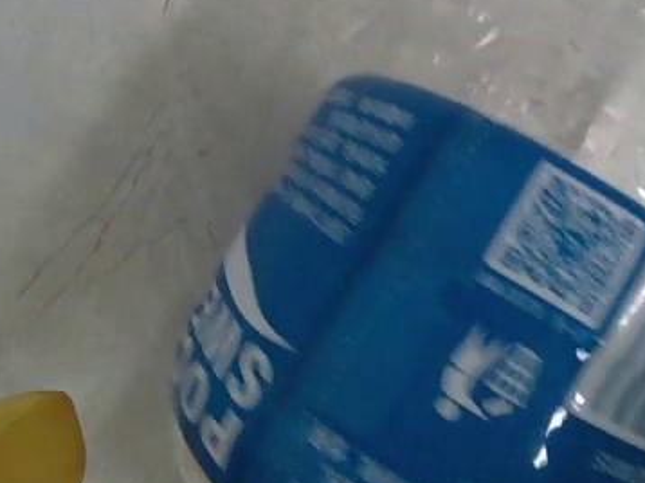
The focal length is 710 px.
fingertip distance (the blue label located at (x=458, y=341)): 32 millimetres
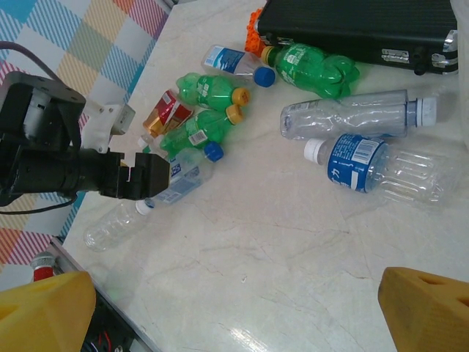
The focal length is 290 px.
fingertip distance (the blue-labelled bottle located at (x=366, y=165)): 261 millimetres
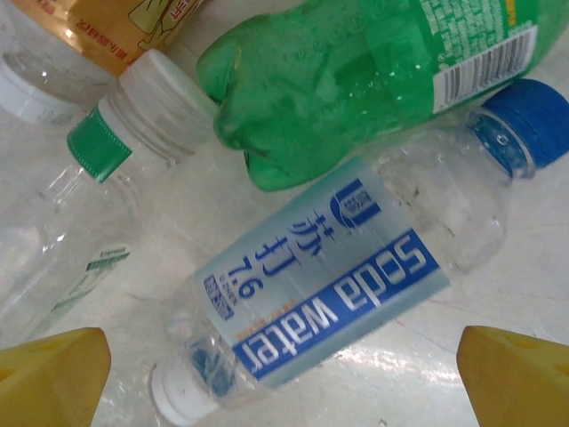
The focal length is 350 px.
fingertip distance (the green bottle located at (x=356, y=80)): 82 millimetres
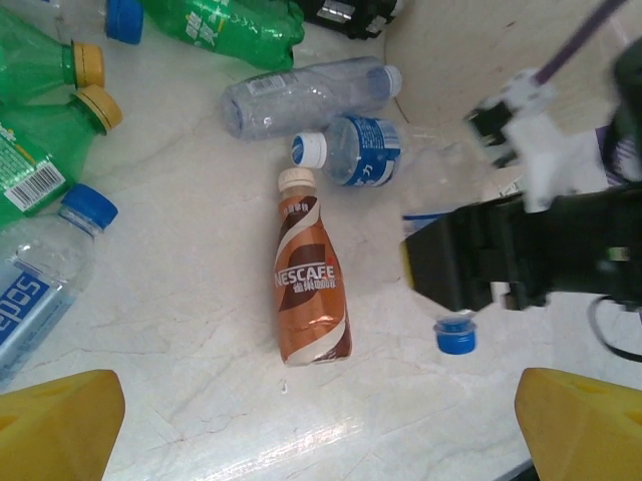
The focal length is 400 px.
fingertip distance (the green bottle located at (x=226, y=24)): 309 millimetres
